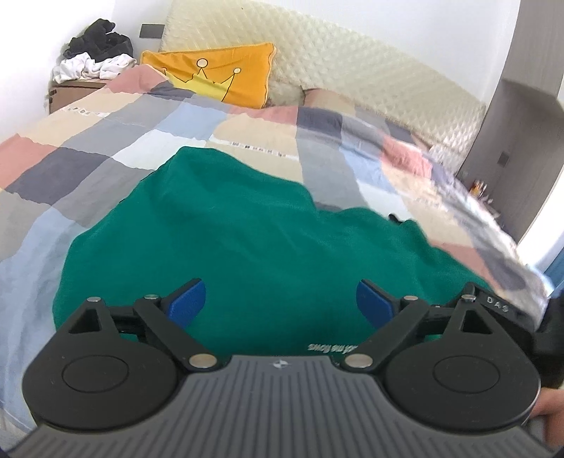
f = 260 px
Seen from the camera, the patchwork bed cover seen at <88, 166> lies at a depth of 385 mm.
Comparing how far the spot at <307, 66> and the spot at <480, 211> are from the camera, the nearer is the spot at <480, 211>.
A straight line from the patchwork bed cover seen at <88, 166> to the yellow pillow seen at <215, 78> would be 757 mm long.
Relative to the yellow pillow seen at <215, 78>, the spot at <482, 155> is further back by 295 mm.
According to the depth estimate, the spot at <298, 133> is 831 mm from the camera.
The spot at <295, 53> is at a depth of 1045 mm.
